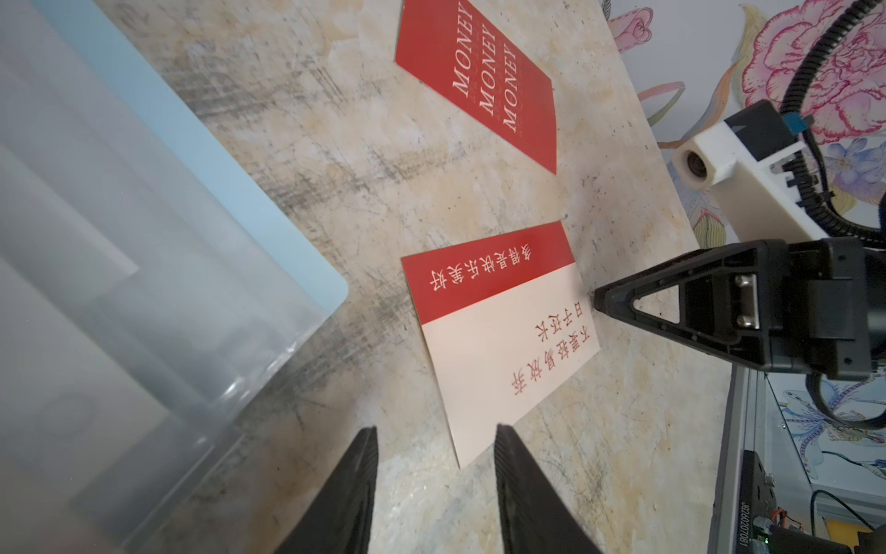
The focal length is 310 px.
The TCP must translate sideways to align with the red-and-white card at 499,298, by 3 centimetres right.
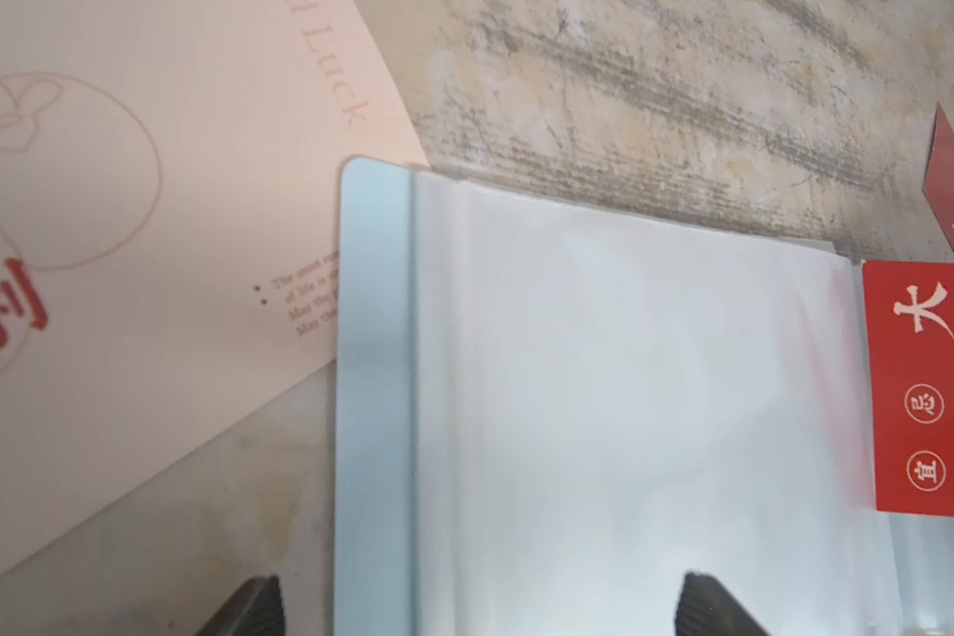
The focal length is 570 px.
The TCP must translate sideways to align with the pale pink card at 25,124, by 8 centimetres left.
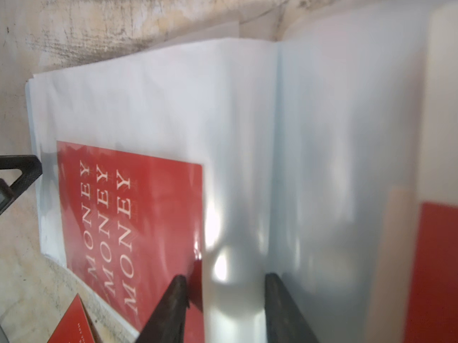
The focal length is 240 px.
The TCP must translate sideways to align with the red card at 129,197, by 5 centimetres left.
